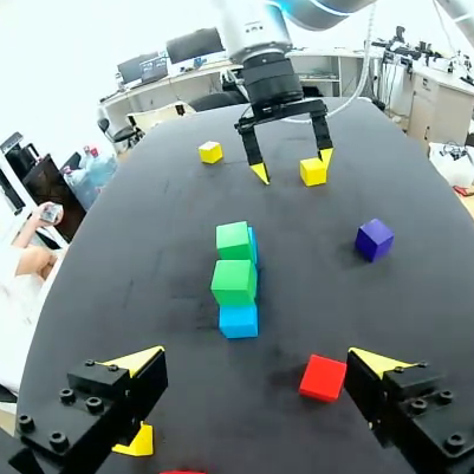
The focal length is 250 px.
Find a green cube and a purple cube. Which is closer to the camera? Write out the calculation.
Green cube: at (234, 279), depth ≈ 20.2 cm
Purple cube: at (374, 237), depth ≈ 24.2 cm
Comparison: 20.2 < 24.2
Answer: green cube
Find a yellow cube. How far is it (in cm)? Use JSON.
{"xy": [312, 171], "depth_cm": 33.6}
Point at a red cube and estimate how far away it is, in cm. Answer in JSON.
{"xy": [320, 382], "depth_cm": 16.8}
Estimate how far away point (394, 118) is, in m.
1.860
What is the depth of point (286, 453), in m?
0.159
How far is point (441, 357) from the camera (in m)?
0.179
